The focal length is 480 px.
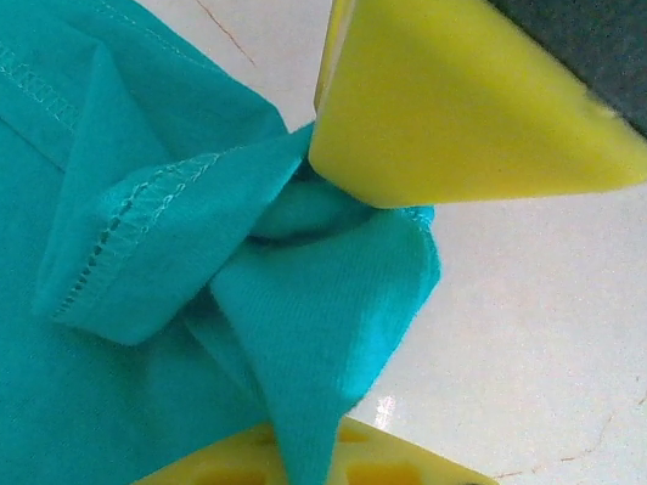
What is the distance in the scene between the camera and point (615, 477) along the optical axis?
5.90 inches

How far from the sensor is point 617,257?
0.636 feet

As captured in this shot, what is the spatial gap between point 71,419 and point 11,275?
0.037m

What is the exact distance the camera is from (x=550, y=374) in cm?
15.7

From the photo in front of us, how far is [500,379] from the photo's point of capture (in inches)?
5.87

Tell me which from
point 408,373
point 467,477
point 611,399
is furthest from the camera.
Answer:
point 611,399

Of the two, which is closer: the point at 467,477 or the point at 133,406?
the point at 467,477

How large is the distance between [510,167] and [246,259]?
0.043 m

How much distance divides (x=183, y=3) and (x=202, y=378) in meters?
0.130

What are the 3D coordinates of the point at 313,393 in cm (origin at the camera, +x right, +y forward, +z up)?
(-0.1, 6.0, -1.9)

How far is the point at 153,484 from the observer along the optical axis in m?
0.064

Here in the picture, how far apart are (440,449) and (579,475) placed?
49 mm

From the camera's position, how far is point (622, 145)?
4.5 centimetres

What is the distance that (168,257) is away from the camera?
7.8 centimetres

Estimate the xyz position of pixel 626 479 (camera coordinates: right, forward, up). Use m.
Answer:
(0.096, 0.151, -0.075)

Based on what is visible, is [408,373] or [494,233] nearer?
[408,373]

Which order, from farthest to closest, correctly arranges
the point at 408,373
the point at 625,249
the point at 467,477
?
the point at 625,249 > the point at 408,373 > the point at 467,477

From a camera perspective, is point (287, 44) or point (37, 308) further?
point (287, 44)

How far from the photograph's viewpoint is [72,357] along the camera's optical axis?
10.7cm

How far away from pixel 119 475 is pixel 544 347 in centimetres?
13.4

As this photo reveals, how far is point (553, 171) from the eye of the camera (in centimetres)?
5.0

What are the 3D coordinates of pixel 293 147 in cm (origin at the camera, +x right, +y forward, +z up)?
(-0.5, 7.2, 1.4)

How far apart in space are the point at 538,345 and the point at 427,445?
0.056 m
